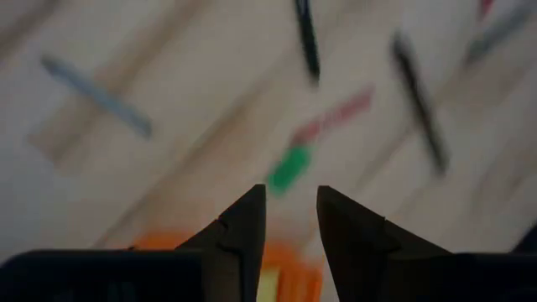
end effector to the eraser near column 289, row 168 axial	5 inches.
